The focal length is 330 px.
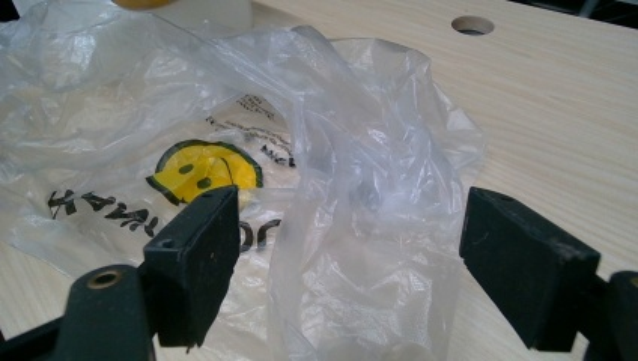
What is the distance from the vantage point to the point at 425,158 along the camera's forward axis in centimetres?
21.9

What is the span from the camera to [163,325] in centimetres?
6.9

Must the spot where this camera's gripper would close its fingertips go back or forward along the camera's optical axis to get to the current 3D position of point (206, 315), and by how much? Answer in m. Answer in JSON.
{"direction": "back", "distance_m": 0.036}

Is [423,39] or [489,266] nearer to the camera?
[489,266]

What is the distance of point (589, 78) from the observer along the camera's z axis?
1.040ft

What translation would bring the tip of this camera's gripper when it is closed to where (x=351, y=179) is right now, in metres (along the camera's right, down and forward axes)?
(0.012, -0.007, 0.101)

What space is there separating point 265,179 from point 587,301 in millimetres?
226

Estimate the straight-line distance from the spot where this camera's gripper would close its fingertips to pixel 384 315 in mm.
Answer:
85

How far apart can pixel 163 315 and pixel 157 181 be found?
214 mm

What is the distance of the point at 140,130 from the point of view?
1.030 ft

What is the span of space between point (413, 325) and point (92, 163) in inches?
11.80

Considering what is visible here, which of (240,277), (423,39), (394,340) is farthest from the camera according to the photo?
(423,39)

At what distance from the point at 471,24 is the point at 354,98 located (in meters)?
0.279

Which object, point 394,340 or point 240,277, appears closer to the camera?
point 394,340

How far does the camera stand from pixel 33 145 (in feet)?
1.039

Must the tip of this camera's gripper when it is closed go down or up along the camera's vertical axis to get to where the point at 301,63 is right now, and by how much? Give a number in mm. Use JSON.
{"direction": "up", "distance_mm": 87}

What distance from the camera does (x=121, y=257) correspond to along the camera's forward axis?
0.233 metres

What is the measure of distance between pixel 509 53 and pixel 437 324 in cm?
32.1

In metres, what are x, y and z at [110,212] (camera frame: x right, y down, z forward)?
(-0.159, 0.025, 0.248)

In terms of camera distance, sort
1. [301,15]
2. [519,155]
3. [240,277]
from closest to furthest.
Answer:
1. [240,277]
2. [519,155]
3. [301,15]

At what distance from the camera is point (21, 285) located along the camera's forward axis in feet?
0.742

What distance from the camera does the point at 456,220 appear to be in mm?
195

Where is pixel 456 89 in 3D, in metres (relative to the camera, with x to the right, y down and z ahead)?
(0.136, -0.090, 0.322)

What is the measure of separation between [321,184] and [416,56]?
4.63 inches

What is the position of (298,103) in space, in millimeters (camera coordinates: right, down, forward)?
(-14, -54, 229)

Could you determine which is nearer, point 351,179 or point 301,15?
point 351,179

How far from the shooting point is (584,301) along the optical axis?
0.214 ft
